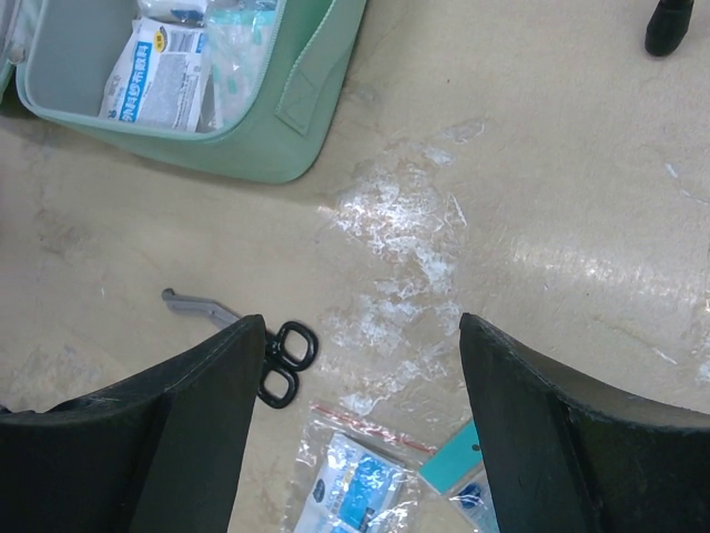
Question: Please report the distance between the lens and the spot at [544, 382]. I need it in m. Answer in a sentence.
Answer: From the lens, the spot at [544, 382] is about 0.086 m away.

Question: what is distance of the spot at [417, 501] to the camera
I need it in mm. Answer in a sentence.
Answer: From the lens, the spot at [417, 501] is about 265 mm away.

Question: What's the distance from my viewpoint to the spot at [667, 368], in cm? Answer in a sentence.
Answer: In camera coordinates, the spot at [667, 368] has a depth of 22.4 cm.

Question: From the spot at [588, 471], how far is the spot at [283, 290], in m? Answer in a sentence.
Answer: The segment joining the spot at [588, 471] and the spot at [283, 290] has a length of 0.267 m.

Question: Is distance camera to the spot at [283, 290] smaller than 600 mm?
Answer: yes

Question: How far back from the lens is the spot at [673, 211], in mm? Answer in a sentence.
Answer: The distance between the lens and the spot at [673, 211] is 229 mm.

